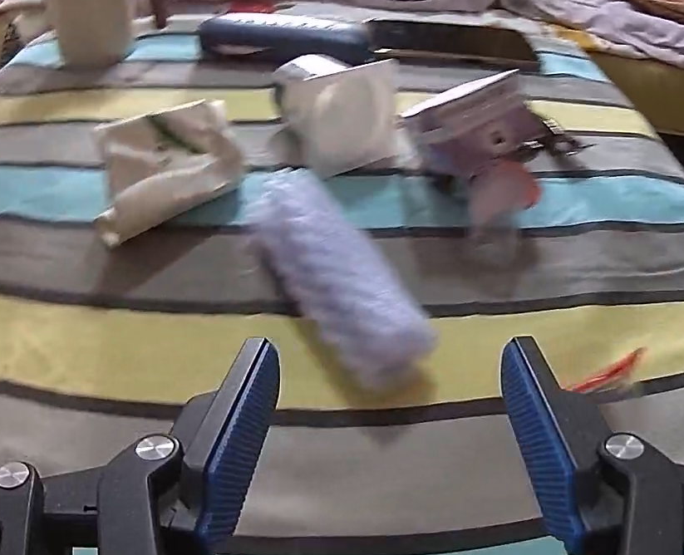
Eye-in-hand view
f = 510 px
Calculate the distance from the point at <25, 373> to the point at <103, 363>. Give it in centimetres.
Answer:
3.8 centimetres.
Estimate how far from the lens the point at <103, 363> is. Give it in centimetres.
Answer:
19.6 centimetres.
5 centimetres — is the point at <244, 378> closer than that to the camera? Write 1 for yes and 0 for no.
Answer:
0
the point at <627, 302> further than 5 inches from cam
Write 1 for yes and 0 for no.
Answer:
1
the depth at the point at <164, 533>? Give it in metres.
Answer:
0.070 metres.
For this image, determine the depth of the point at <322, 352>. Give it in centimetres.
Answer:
20.6 centimetres.
